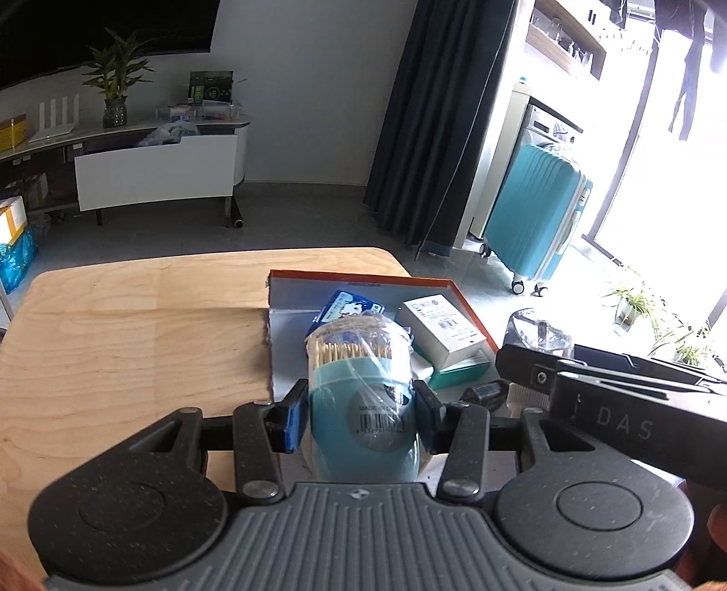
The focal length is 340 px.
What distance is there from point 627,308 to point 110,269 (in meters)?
2.06

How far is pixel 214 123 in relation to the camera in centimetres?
98.7

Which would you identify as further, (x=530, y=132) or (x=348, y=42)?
(x=530, y=132)

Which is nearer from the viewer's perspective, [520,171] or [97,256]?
[97,256]

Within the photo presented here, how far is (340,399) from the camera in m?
0.12

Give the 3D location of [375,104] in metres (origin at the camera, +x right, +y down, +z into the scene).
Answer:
(0.064, -1.020, 1.436)

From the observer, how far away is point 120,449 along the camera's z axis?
63 millimetres

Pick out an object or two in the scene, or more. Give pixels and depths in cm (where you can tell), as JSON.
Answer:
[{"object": "toothpick jar", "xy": [361, 405], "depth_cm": 11.6}, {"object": "blue box", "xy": [346, 309]}, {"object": "barcode label", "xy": [380, 418], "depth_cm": 11.4}]

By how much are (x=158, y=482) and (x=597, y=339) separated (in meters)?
1.65

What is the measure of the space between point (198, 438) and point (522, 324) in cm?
15.7

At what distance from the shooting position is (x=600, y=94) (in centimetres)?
169.9

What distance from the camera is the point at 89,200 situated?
0.84 meters

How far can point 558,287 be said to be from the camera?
156.1 cm

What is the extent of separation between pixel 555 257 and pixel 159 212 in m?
1.74

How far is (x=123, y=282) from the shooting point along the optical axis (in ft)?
1.17

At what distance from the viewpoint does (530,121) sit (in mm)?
1311

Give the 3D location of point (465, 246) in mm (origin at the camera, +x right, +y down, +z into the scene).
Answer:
(521, -336, 1639)

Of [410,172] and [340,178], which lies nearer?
[410,172]
